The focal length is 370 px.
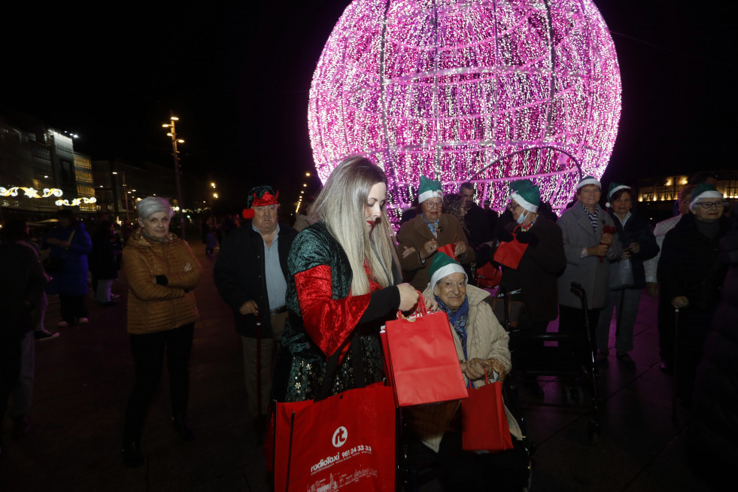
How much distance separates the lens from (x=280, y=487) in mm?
1395

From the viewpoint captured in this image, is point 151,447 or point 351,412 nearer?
point 351,412

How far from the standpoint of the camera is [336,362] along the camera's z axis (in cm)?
143

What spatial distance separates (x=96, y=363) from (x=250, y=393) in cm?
288

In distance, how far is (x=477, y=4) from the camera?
4.88m

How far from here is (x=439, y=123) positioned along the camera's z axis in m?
5.24

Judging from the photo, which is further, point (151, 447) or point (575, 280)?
point (575, 280)

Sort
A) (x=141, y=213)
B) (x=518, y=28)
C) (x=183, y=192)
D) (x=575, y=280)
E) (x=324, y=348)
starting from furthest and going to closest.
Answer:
(x=183, y=192) → (x=518, y=28) → (x=575, y=280) → (x=141, y=213) → (x=324, y=348)

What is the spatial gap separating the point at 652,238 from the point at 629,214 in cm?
35

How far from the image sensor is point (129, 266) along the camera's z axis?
2.76m

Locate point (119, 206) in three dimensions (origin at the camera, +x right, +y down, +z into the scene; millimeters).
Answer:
(-47799, -7559, 70938)

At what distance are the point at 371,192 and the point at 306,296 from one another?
0.54m

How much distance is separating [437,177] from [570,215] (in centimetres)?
200

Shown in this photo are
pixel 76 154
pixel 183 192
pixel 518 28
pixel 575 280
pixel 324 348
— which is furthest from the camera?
pixel 183 192

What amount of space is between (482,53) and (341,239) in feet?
15.3

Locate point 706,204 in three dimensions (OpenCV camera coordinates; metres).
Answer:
(3.23, -0.40, 3.54)

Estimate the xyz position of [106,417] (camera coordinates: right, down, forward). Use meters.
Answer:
(-2.46, 1.61, 3.47)

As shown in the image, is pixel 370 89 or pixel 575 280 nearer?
pixel 575 280

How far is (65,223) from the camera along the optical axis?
21.2 feet

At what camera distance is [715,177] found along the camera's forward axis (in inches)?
176

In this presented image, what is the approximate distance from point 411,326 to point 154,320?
2200mm

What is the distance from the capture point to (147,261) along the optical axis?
283cm

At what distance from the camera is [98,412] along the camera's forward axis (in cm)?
357
